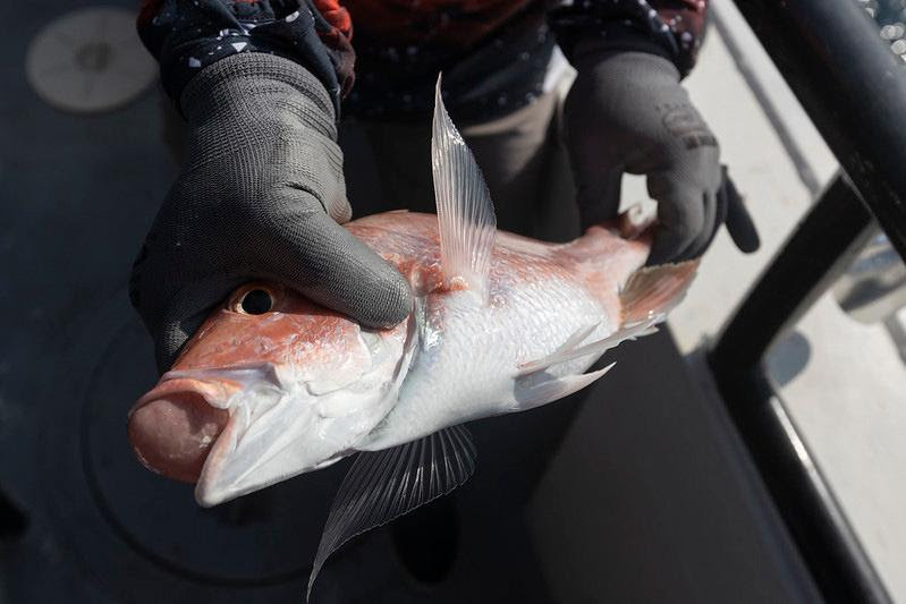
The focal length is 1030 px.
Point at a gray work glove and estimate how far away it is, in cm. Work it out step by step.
Pixel: (256, 207)
Edge pixels: (166, 368), (270, 56)
Apparent size = √((270 − 166)² + (368 − 56)²) = 329 px
Actual size ≈ 18.5 cm
Distance from the camera = focal length × actual size ÷ apparent size = 1030 × 18.5 ÷ 329 = 57.9 cm
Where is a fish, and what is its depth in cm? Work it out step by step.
Pixel: (408, 369)
Edge pixels: (145, 465), (694, 261)
Apparent size = √((694 − 145)² + (465 − 261)²) = 586 px
Actual size ≈ 34.2 cm
Distance from the camera = focal length × actual size ÷ apparent size = 1030 × 34.2 ÷ 586 = 60.1 cm
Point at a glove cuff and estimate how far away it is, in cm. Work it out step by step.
Pixel: (257, 91)
Edge pixels: (186, 85), (329, 98)
Apparent size = √((329 − 186)² + (98 − 85)²) = 144 px
Actual size ≈ 8.6 cm
Distance from the camera = focal length × actual size ÷ apparent size = 1030 × 8.6 ÷ 144 = 61.5 cm
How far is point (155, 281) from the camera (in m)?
0.591
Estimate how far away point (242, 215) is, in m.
0.560
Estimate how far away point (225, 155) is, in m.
0.580
